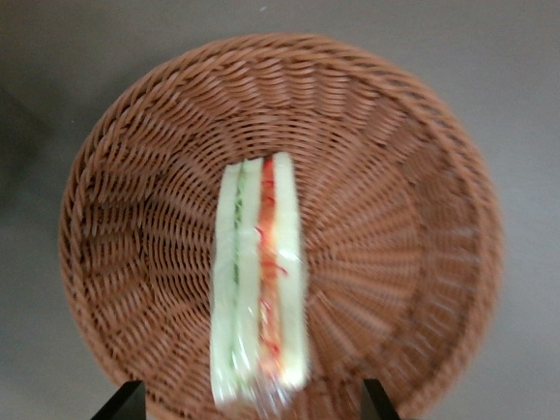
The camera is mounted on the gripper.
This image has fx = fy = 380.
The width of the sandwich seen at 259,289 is 54 mm.
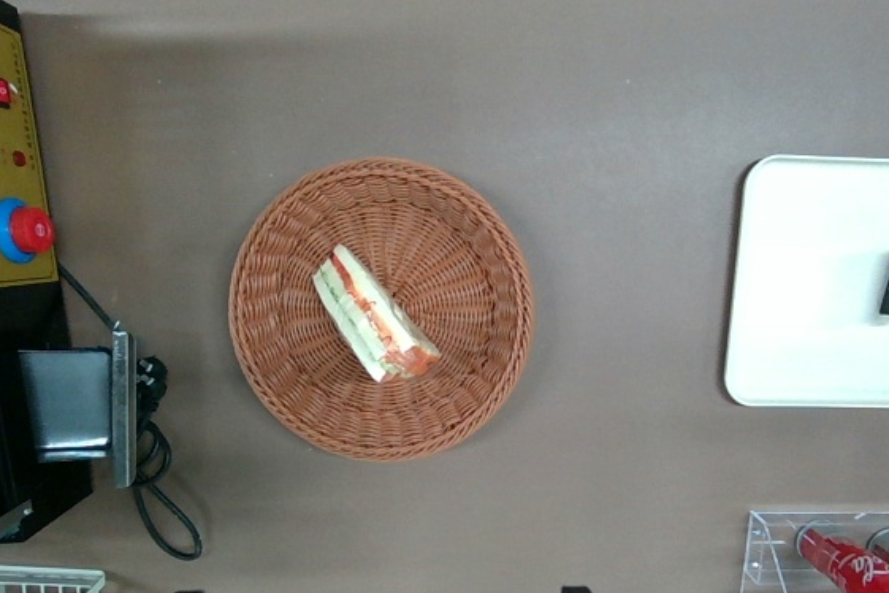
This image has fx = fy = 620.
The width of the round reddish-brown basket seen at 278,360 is 294 mm.
